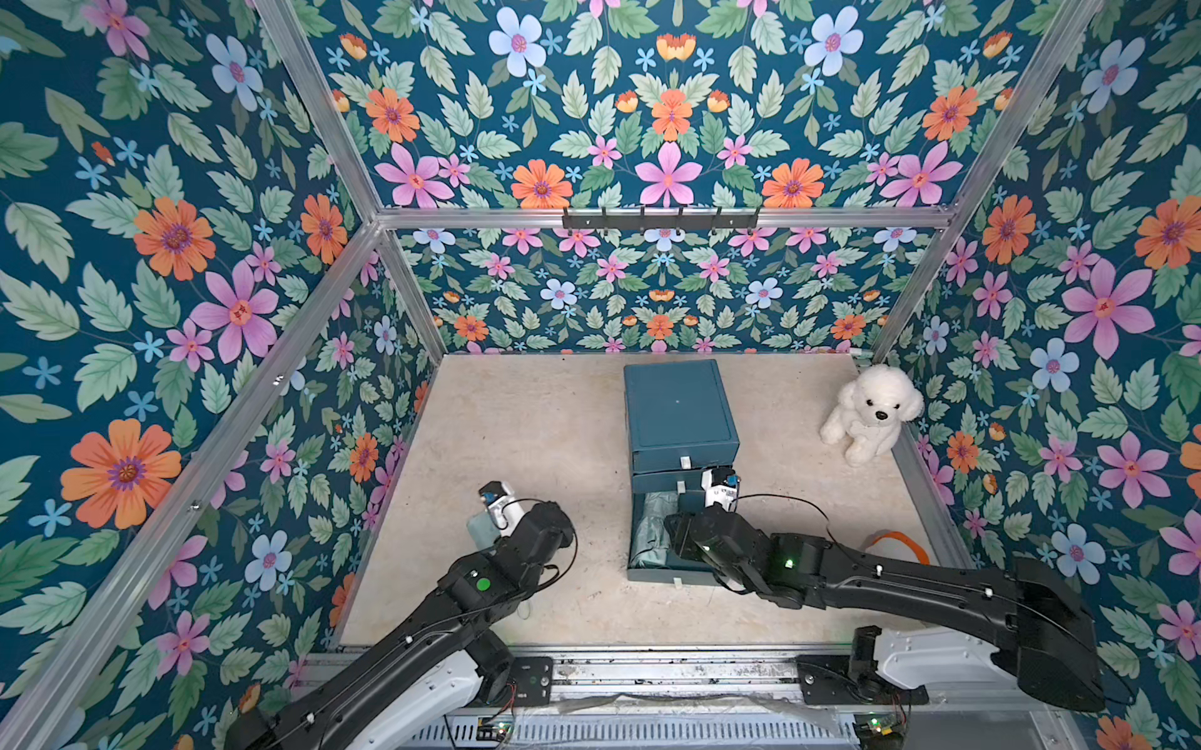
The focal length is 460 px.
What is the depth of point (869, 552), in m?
0.870
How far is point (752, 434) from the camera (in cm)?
106.8
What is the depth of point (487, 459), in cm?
104.0
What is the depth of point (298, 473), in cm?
77.6
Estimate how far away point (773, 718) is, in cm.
72.1
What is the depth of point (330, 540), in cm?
84.8
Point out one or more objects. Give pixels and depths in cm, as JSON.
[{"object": "white plush dog toy", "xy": [872, 409], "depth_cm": 90.6}, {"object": "aluminium front rail", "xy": [768, 699], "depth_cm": 73.8}]
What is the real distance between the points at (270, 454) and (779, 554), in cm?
77.2
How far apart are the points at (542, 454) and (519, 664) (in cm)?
41.9
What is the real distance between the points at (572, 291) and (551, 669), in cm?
79.4
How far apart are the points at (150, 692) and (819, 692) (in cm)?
89.3
